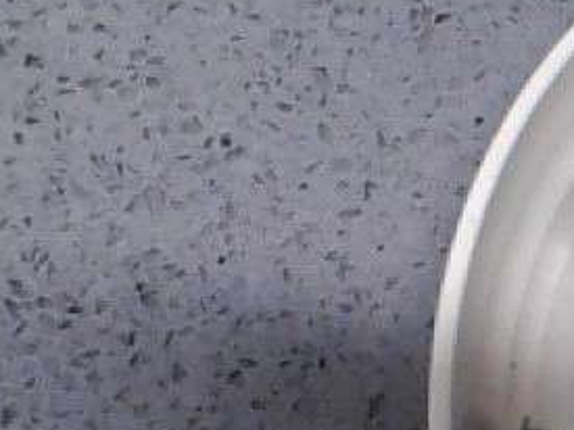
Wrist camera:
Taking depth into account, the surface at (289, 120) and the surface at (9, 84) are 48 mm apart.
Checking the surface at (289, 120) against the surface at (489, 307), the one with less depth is the surface at (489, 307).
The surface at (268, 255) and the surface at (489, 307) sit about 40 mm from each other.
